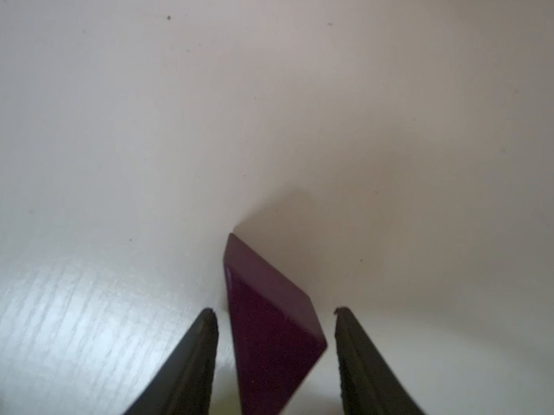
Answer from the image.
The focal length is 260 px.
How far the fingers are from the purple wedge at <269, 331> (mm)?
22 mm.
